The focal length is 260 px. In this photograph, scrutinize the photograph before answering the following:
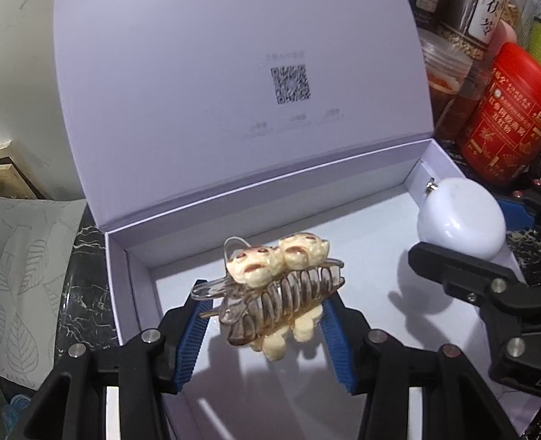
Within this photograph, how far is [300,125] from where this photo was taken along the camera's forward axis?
4.91 inches

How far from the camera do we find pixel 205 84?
0.105 metres

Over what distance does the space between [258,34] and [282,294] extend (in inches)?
4.59

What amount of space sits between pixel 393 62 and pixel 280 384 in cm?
20.6

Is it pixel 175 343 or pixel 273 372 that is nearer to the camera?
pixel 175 343

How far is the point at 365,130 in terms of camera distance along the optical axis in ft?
0.451

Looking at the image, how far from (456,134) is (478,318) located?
195mm

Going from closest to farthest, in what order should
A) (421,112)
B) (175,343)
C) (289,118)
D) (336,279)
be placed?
(175,343)
(336,279)
(289,118)
(421,112)

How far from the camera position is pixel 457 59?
4.95 inches

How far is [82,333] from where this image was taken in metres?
0.134

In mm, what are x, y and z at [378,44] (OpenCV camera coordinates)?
(66, -105, 121)

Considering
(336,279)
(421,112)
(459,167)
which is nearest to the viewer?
(336,279)

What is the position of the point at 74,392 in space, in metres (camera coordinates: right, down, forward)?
(-0.052, 0.047, 0.043)

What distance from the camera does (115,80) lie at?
0.298 feet

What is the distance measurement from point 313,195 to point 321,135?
4.0 cm

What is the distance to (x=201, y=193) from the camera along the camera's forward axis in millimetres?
121

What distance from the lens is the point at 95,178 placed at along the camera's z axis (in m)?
0.102

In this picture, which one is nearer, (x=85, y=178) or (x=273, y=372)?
(x=85, y=178)

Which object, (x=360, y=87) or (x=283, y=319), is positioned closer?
(x=283, y=319)

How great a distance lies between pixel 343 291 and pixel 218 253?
85 mm

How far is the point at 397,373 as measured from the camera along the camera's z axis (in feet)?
0.189

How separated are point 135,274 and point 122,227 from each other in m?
0.033

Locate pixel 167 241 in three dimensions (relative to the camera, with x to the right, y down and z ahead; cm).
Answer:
(-5.9, 1.2, 14.0)
